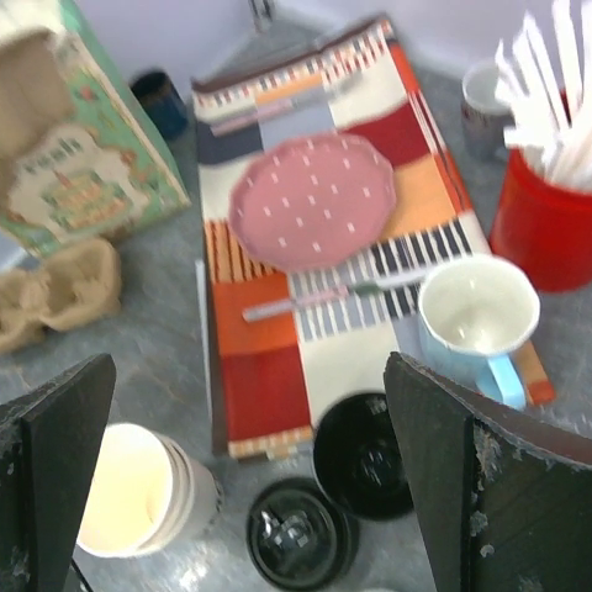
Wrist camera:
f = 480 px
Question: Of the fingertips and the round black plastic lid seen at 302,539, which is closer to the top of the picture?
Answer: the fingertips

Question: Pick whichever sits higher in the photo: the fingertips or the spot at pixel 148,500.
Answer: the fingertips

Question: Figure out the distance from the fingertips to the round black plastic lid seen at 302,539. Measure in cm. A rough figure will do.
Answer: 29 centimeters

